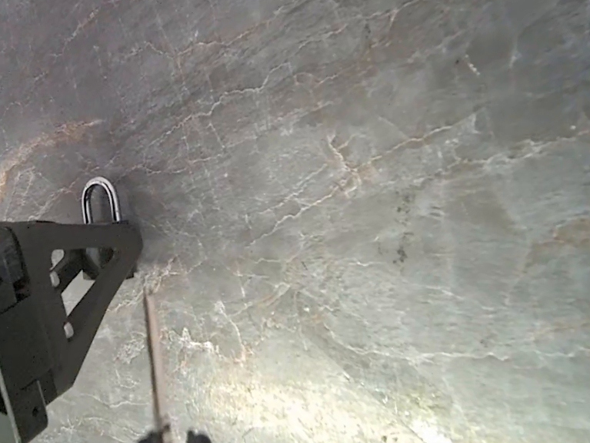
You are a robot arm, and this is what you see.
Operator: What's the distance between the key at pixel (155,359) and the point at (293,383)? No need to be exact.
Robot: Somewhere around 7 cm.
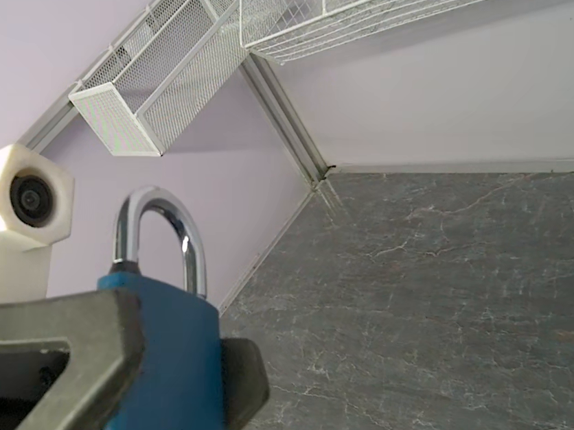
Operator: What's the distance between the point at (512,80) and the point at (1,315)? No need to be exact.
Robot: Somewhere around 64 cm.
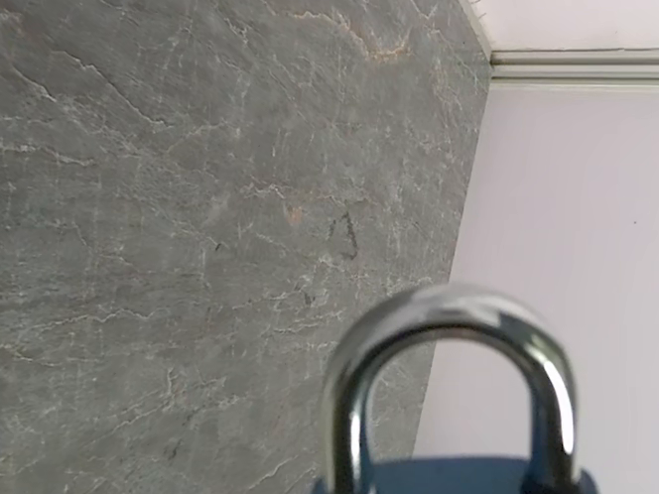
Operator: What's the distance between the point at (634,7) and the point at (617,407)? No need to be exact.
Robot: Somewhere around 41 cm.
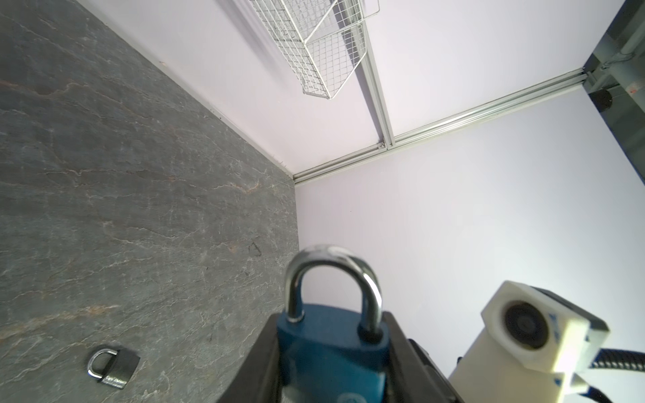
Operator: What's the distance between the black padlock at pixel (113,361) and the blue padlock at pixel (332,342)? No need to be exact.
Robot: Somewhere around 36 cm.
